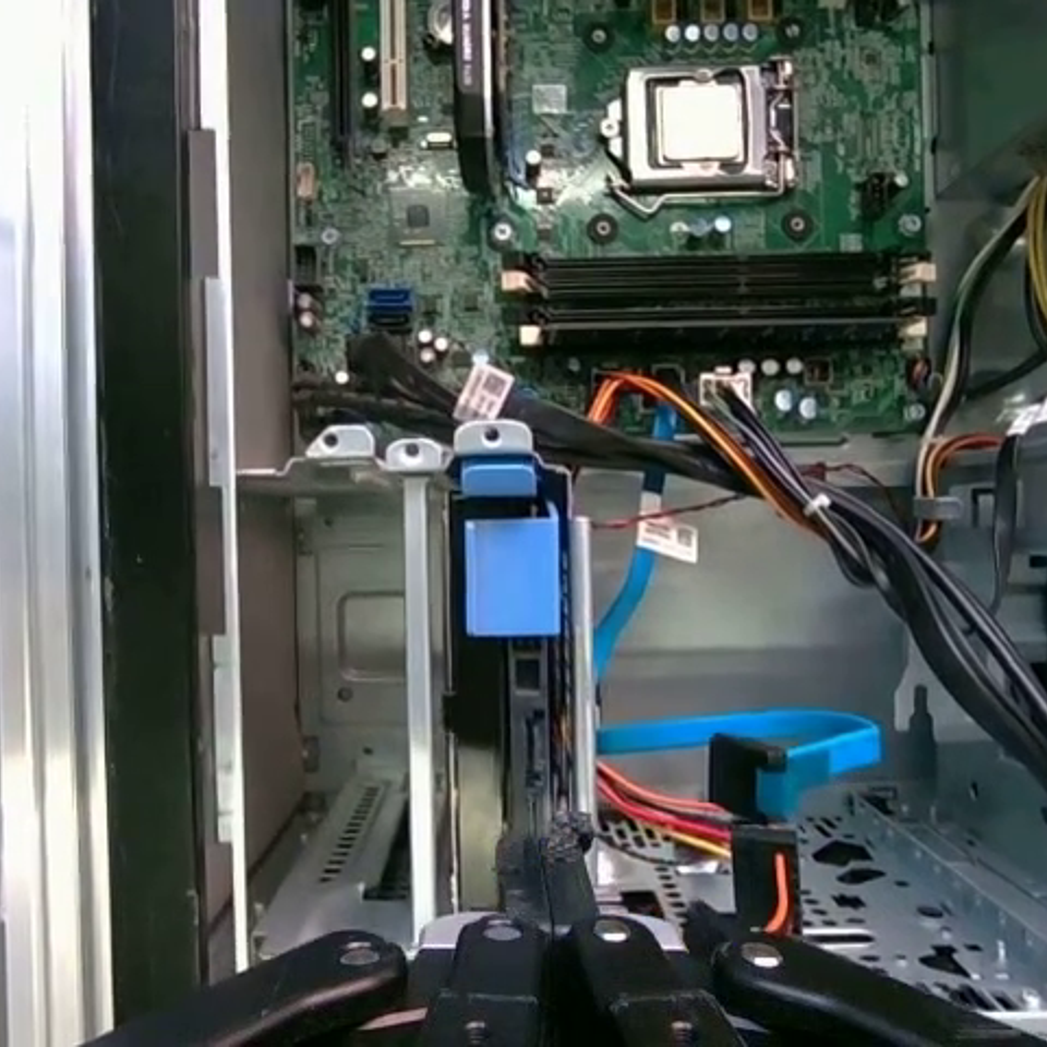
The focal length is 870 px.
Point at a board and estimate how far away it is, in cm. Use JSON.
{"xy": [384, 217], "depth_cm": 33.2}
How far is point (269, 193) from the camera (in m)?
0.313
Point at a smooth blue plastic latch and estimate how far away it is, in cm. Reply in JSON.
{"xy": [511, 555], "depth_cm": 19.3}
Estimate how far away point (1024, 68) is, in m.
0.281
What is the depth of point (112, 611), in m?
0.177
